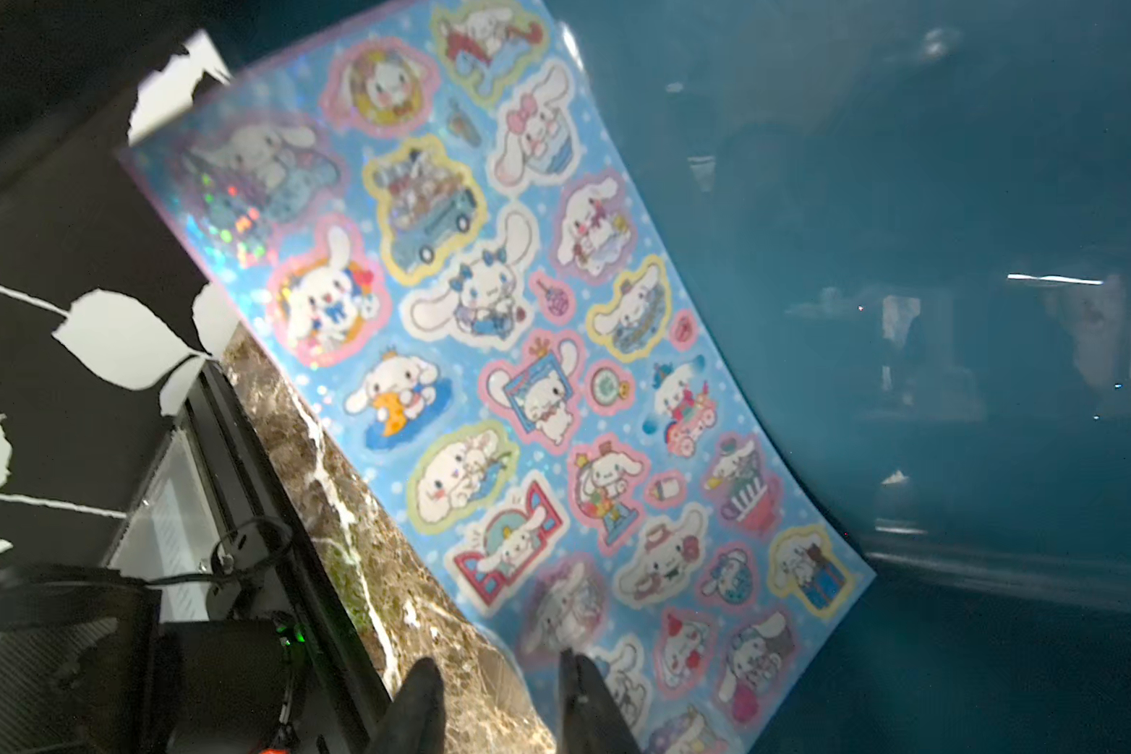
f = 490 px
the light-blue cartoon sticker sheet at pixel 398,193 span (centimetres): 17.5
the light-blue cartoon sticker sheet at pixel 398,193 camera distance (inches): 3.6
